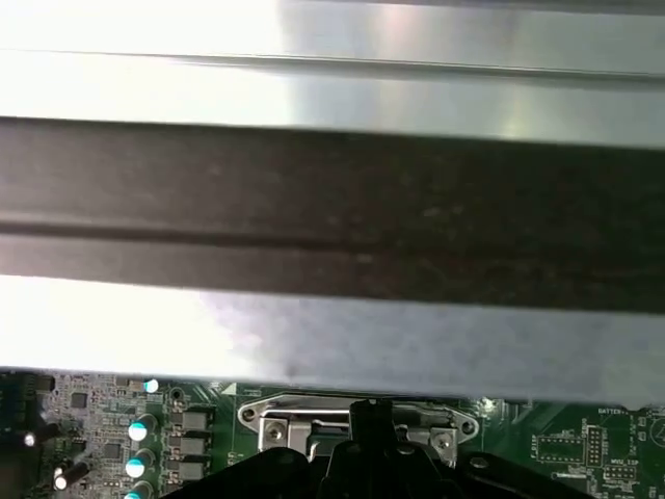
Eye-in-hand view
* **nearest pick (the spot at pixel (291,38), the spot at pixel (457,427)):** the spot at pixel (457,427)
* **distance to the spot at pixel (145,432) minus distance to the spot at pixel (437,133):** -3.5 cm
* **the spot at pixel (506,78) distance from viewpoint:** 20.4 cm
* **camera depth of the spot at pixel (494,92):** 20.4 cm
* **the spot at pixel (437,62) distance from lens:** 20.5 cm
